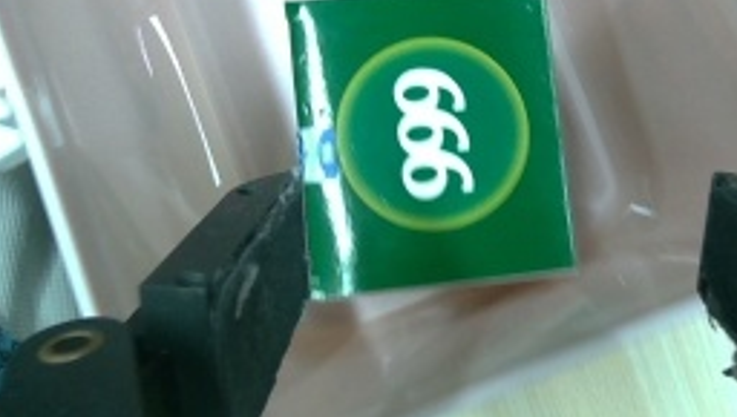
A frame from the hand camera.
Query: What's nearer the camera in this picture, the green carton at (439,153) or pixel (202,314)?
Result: pixel (202,314)
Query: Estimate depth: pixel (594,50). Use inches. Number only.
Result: 9.4
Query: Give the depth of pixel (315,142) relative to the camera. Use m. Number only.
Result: 0.183
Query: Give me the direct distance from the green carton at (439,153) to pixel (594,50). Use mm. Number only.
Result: 106
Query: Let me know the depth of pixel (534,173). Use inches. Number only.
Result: 6.9
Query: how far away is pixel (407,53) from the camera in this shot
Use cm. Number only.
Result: 18.0
